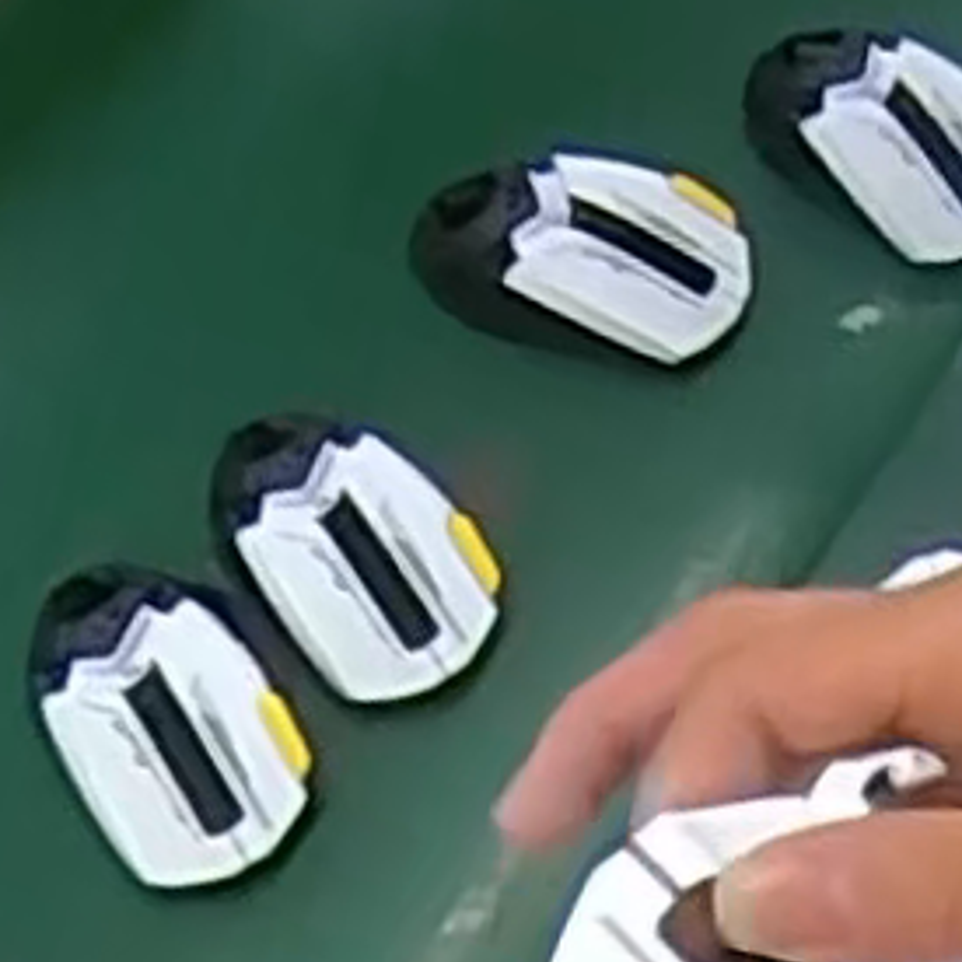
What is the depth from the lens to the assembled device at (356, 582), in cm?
71.1
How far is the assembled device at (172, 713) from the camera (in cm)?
68.3
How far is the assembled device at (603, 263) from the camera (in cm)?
77.4
